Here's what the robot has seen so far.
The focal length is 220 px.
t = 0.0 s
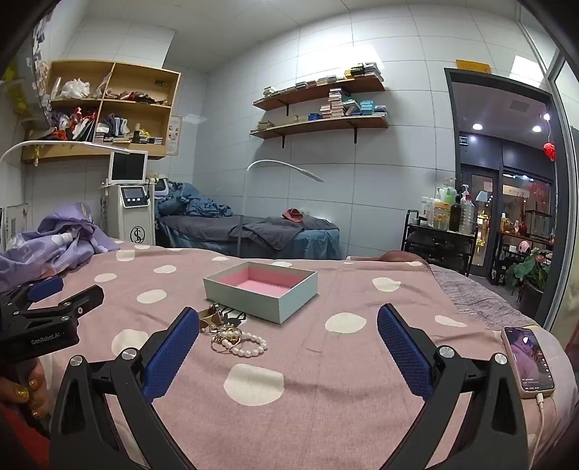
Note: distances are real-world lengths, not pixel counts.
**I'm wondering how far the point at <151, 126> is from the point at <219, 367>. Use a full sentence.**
The point at <219, 367> and the point at <151, 126> sit about 223.4 cm from each other.

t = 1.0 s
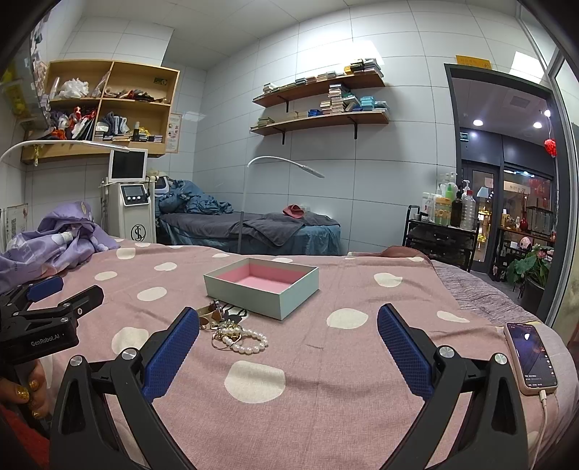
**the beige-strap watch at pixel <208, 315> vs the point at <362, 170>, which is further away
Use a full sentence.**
As for the beige-strap watch at pixel <208, 315> and the point at <362, 170>, the farther away is the point at <362, 170>.

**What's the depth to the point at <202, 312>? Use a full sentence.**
In camera coordinates, the point at <202, 312> has a depth of 37.0 cm.

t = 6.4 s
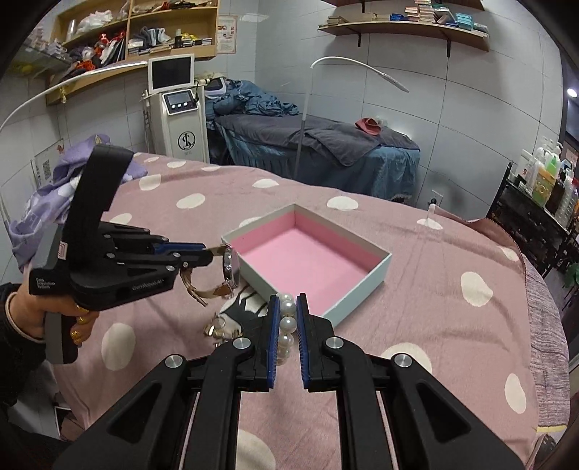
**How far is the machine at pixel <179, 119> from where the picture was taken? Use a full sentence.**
In this image, the depth of the machine at pixel <179, 119> is roughly 119.1 cm.

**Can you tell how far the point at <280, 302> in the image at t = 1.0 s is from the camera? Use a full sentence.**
The range from the camera to the point at <280, 302> in the image at t = 1.0 s is 34.9 cm.

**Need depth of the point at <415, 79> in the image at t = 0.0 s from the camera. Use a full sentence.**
The distance between the lens and the point at <415, 79> in the image at t = 0.0 s is 107.8 cm.

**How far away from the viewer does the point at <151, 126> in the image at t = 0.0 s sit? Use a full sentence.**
The distance from the camera to the point at <151, 126> in the image at t = 0.0 s is 160.2 cm.

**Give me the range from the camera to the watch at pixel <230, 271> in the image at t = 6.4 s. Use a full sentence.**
Relative to the camera, the watch at pixel <230, 271> in the image at t = 6.4 s sits at a depth of 19.6 cm.

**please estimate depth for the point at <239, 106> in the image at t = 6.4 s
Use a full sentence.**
The z-distance from the camera to the point at <239, 106> in the image at t = 6.4 s is 166.3 cm.

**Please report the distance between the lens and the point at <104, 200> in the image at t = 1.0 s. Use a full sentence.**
Along the camera's viewing axis, the point at <104, 200> in the image at t = 1.0 s is 123.3 cm out.

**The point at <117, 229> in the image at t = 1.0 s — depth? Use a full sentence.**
The point at <117, 229> in the image at t = 1.0 s is at a depth of 125.8 cm.

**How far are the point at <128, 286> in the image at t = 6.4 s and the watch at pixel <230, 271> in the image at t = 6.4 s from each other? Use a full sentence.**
The distance of the point at <128, 286> in the image at t = 6.4 s from the watch at pixel <230, 271> in the image at t = 6.4 s is about 9.5 cm.

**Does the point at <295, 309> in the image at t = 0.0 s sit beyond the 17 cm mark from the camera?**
yes

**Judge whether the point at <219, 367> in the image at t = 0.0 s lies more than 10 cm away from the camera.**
yes

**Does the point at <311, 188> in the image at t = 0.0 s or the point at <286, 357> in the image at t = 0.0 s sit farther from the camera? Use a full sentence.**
Between the point at <311, 188> in the image at t = 0.0 s and the point at <286, 357> in the image at t = 0.0 s, the one lying at greater depth is the point at <311, 188> in the image at t = 0.0 s.

